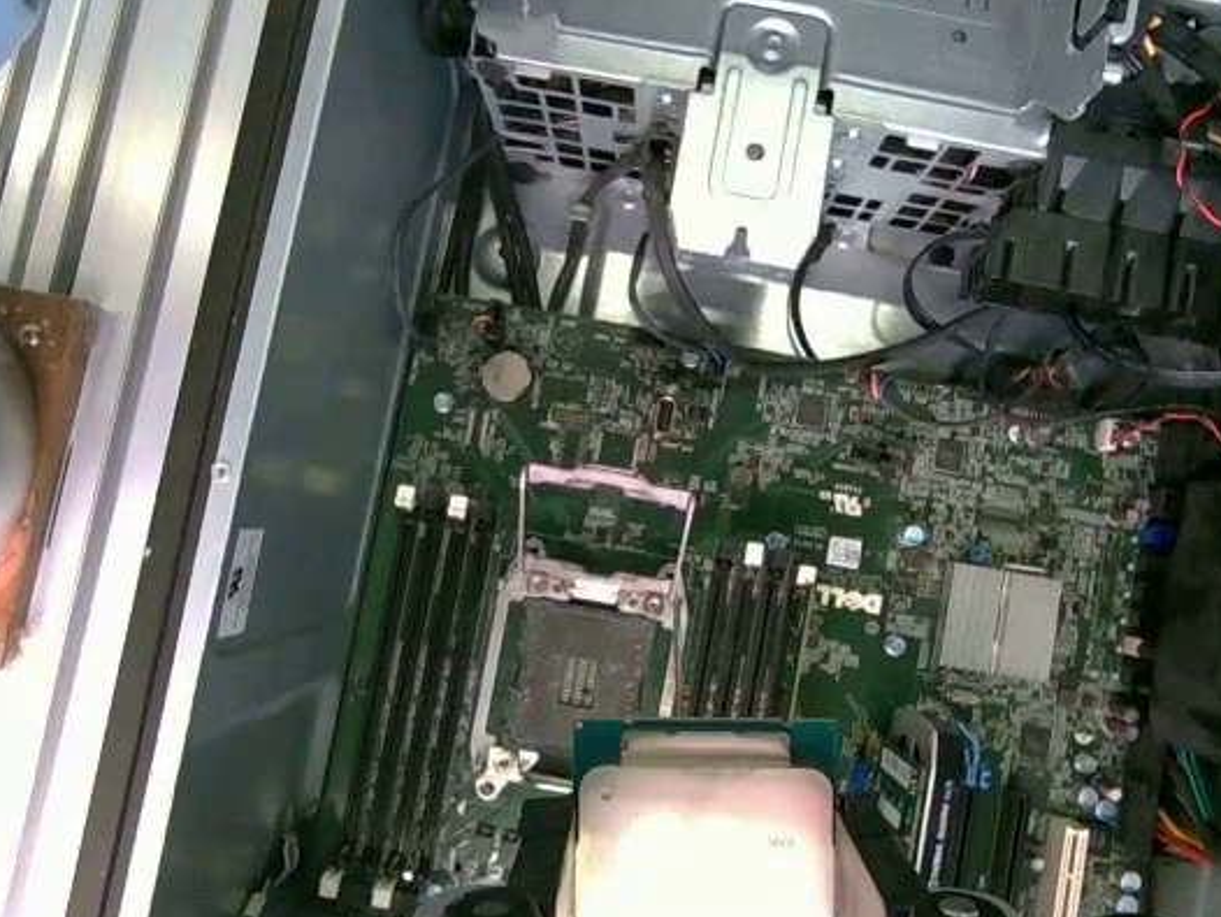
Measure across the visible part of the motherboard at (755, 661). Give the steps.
Actual size ≈ 30.7 cm
Endpoints: (363, 593), (1136, 728)
Size in the image = √((1136 - 363)² + (728 - 593)²) = 785 px
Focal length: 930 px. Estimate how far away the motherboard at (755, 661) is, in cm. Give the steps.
Distance from the camera = focal length · actual size / size in the image = 930 · 30.7 / 785 = 36.4 cm
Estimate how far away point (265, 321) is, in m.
0.22
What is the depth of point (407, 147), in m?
0.32
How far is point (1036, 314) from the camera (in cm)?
35.9
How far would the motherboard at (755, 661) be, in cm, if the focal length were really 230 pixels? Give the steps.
Distance from the camera = focal length · actual size / size in the image = 230 · 30.7 / 785 = 9.0 cm
